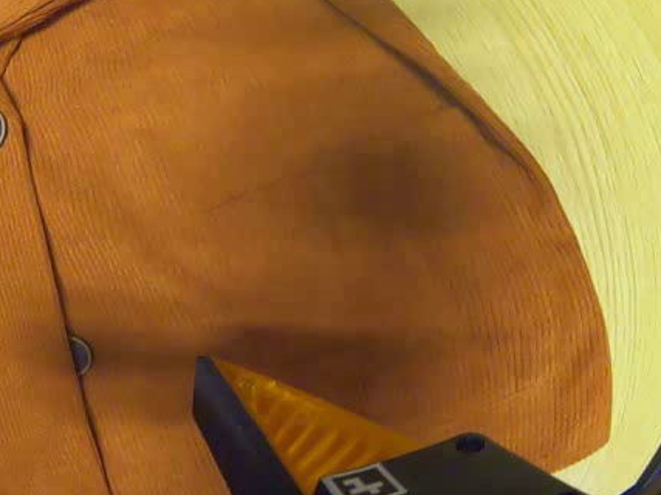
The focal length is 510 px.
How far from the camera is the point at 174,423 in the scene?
0.19m

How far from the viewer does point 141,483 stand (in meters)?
0.19

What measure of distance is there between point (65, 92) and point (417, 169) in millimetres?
161

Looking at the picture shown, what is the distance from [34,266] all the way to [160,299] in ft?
0.19

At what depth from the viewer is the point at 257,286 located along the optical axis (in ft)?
0.64

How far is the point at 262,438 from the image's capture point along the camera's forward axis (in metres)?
0.11

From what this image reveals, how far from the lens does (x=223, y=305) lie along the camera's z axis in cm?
19.5

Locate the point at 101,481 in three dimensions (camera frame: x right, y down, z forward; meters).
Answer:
(-0.085, 0.126, 0.190)

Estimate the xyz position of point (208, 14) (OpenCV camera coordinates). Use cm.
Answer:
(-4.7, -11.7, 19.6)

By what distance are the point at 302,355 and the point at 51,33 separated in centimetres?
20.6

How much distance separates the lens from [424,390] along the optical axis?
19.7 centimetres

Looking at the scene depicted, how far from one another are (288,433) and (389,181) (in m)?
0.12

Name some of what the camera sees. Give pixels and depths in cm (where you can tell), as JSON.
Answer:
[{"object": "table", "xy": [629, 48]}, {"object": "garment", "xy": [164, 203], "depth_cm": 19.4}]

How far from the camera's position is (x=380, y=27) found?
192 mm

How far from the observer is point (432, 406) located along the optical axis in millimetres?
197
